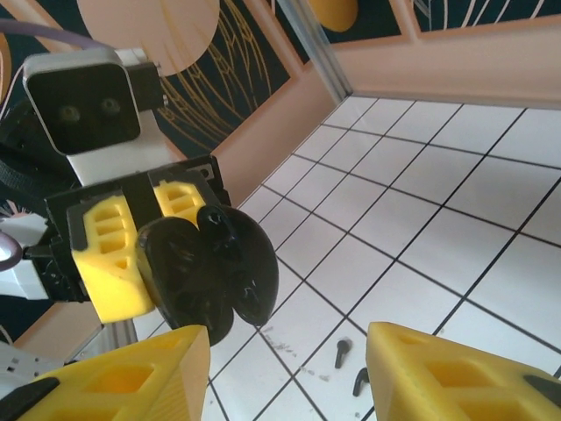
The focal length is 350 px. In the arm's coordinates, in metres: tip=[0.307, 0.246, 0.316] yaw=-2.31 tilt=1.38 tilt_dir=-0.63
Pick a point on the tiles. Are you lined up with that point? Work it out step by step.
Tiles: at (455, 202)
Going straight down, the gripper lands: below the image
Error right in the image: about 0.100 m
Error up in the image: about 0.320 m
Image right, in the arm's axes = (cos(yaw), sin(yaw)) = (cos(-2.31), sin(-2.31)) = (-0.674, -0.739)
Image up, in the arm's axes = (-sin(yaw), cos(yaw)) = (0.739, -0.674)
Move = error right * image right + error up * image up = 0.100 * (-0.674, -0.739) + 0.320 * (0.739, -0.674) = (0.169, -0.290) m
Goal = tip + move = (0.307, 0.246) + (0.169, -0.290) = (0.476, -0.044) m
Distance to move = sqrt(0.169^2 + (-0.290)^2) = 0.336 m
Lined up (within 0.02 m)? 0.336 >= 0.02, so no
